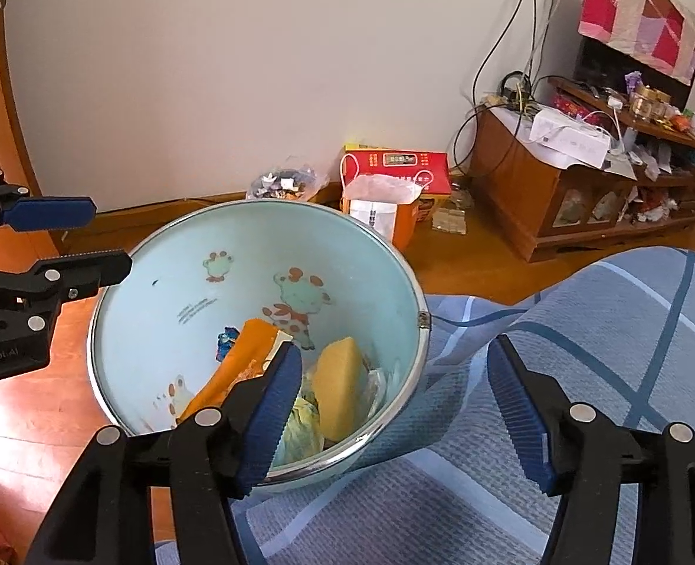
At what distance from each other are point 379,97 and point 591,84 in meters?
0.859

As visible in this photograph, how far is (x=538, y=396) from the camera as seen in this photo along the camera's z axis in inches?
3.08

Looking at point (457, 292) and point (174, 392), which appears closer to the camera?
point (174, 392)

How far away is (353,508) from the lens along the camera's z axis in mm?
143

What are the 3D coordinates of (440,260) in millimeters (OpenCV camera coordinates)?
(299, -68, 1148)

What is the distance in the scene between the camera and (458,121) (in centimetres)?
123.7

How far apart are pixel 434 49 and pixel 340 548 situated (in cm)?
130.8

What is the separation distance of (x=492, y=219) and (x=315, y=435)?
4.058 feet

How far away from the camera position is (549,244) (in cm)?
110.0

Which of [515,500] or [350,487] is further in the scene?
[350,487]

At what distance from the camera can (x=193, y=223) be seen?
0.278 metres

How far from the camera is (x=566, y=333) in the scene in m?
0.186

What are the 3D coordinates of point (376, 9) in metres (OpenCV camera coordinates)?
(0.065, -0.854, 0.907)

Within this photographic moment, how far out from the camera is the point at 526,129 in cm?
97.1

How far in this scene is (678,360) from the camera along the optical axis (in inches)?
6.52

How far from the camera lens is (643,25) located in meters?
0.782

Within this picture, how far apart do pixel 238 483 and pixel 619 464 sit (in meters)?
0.078

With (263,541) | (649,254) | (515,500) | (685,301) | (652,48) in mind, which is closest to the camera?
(515,500)

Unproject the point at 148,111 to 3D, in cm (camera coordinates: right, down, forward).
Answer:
(-68.0, -54.1, 98.3)

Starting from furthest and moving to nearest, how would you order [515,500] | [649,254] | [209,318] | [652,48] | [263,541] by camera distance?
[652,48] > [209,318] > [649,254] > [263,541] > [515,500]

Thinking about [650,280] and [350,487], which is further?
[650,280]

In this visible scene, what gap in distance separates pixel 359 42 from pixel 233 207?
0.996 m

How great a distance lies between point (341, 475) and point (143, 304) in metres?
0.197
